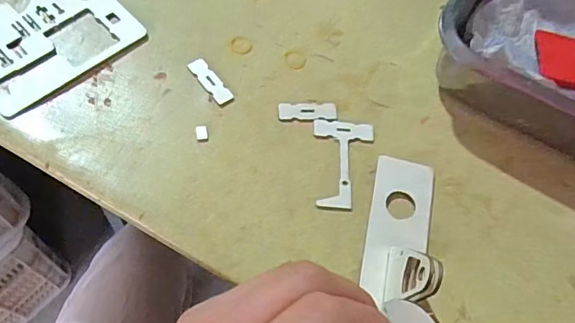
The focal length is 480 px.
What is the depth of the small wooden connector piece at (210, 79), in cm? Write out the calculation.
Opposite edges: (192, 61), (228, 103)
Actual size ≈ 4.7 cm
Apparent size = √((228 − 192)² + (103 − 61)²) = 55 px
Depth = focal length × actual size ÷ apparent size = 480 × 4.7 ÷ 55 = 41.0 cm
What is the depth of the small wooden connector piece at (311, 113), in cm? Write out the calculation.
Opposite edges: (277, 112), (336, 112)
Actual size ≈ 4.9 cm
Apparent size = 336 − 277 = 59 px
Depth = focal length × actual size ÷ apparent size = 480 × 4.9 ÷ 59 = 39.9 cm
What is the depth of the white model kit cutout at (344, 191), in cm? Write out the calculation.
Opposite edges: (342, 121), (342, 210)
Actual size ≈ 7.1 cm
Apparent size = 210 − 121 = 89 px
Depth = focal length × actual size ÷ apparent size = 480 × 7.1 ÷ 89 = 38.3 cm
